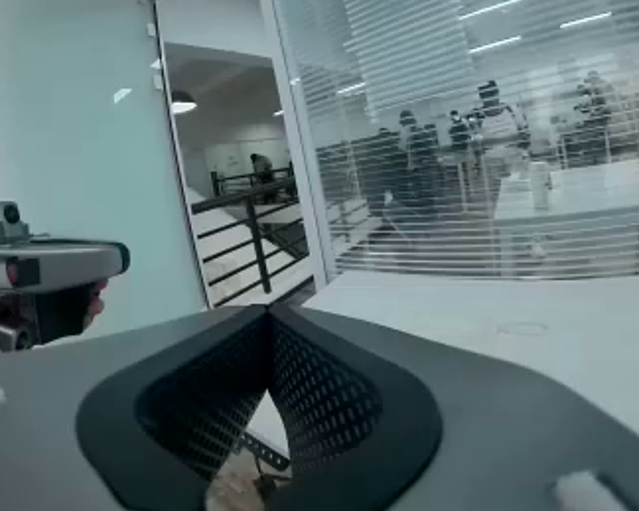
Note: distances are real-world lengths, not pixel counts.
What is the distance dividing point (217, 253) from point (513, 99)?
81.01 inches

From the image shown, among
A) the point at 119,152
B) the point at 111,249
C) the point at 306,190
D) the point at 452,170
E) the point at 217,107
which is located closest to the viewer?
the point at 111,249

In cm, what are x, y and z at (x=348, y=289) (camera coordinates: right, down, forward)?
(8.2, 9.7, 88.7)

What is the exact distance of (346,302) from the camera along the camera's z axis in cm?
81.4

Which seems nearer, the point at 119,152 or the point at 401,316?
the point at 401,316

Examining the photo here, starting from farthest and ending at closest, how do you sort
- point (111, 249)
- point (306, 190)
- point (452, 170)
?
1. point (306, 190)
2. point (452, 170)
3. point (111, 249)

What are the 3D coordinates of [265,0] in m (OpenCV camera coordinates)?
(-0.170, -0.883, 0.784)

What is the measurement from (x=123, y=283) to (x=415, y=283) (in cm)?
138.2

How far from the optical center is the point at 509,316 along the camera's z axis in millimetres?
605

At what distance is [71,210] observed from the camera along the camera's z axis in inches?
44.83

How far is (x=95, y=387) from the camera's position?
5.8 cm

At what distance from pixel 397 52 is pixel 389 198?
41.9cm

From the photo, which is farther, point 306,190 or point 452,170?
point 306,190

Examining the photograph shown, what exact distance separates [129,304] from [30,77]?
126.9cm

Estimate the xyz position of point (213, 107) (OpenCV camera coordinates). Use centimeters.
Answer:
(-108.8, -149.9, 268.3)

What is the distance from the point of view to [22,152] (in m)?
0.91

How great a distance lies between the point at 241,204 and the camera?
2315mm

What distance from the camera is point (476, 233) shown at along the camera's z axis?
763 mm

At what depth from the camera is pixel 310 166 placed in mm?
966

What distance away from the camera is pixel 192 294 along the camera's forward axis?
169.9 cm

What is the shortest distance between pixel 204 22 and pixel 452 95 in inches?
74.05

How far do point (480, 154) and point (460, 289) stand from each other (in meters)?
0.34

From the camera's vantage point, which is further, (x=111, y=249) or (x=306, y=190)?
(x=306, y=190)
